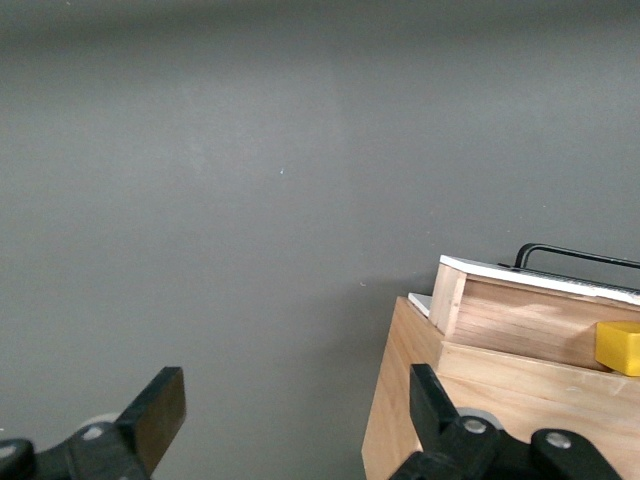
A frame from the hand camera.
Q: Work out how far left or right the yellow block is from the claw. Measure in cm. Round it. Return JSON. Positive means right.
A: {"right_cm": 34}
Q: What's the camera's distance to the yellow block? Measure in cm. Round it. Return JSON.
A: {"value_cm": 43}
